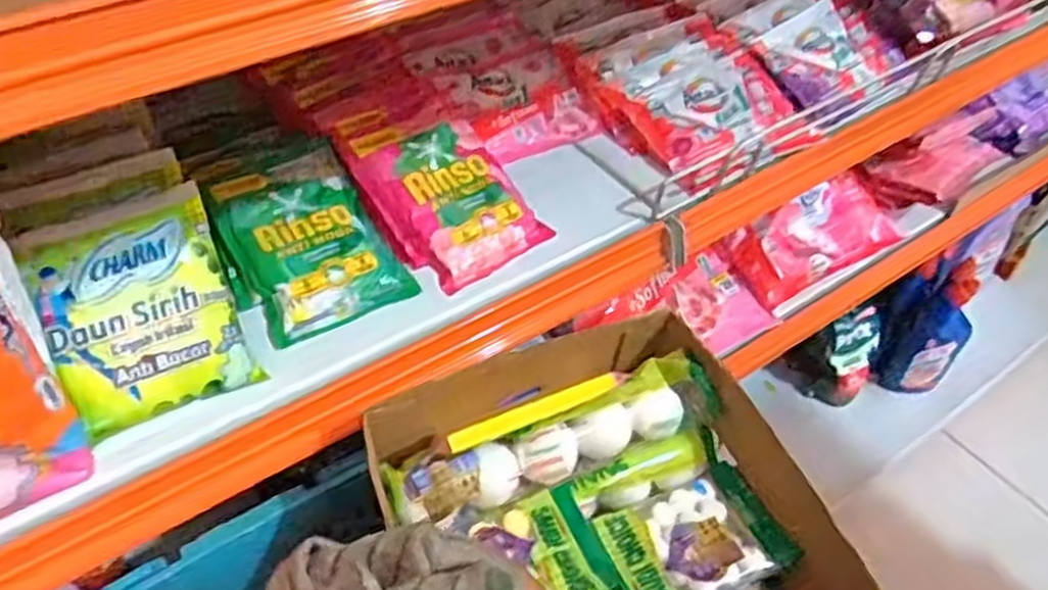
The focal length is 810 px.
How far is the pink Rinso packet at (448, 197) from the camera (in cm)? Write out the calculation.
Edges: (402, 138), (487, 276)
Actual size: about 11.2 cm
Size in the image = sqrt((487 - 402)^2 + (276 - 138)^2) = 162 px
Depth = focal length * actual size / size in the image = 810 * 11.2 / 162 = 56.0 cm
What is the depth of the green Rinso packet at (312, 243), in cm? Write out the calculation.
Edges: (263, 147), (336, 328)
Actual size: about 13.0 cm
Size in the image = sqrt((336 - 263)^2 + (328 - 147)^2) = 195 px
Depth = focal length * actual size / size in the image = 810 * 13.0 / 195 = 54.0 cm
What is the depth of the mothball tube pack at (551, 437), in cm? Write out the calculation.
Edges: (391, 504), (707, 379)
Actual size: about 19.7 cm
Size in the image = sqrt((707 - 391)^2 + (504 - 379)^2) = 340 px
Depth = focal length * actual size / size in the image = 810 * 19.7 / 340 = 46.9 cm
